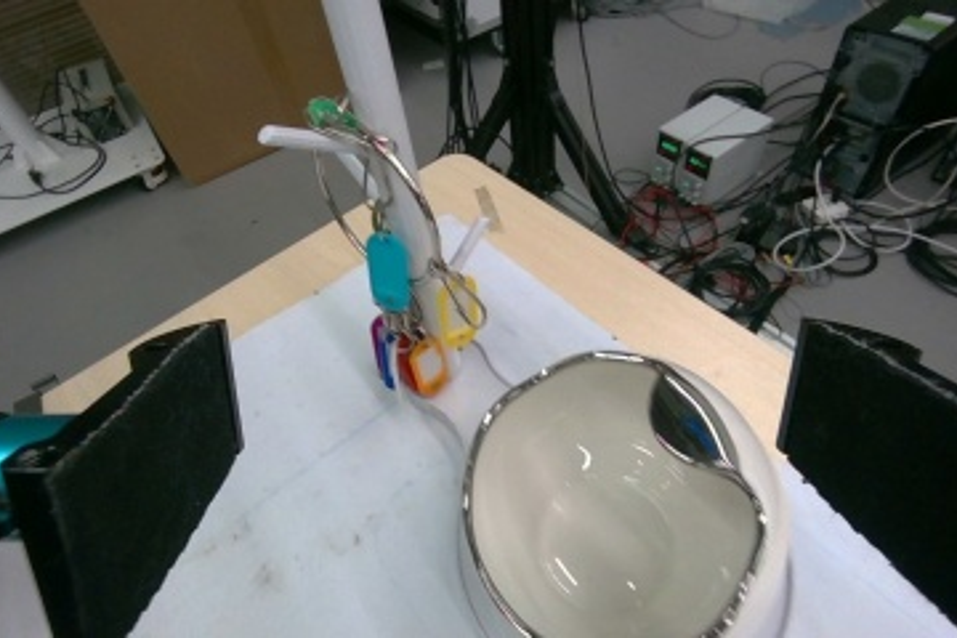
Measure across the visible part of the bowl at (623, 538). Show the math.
True span ≈ 12.8 cm
Opposite edges: (463, 494), (780, 494)
Apparent span = 780 - 463 = 317 px
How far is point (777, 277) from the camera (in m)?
1.203
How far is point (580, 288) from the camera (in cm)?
44.9
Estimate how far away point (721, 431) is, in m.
0.215
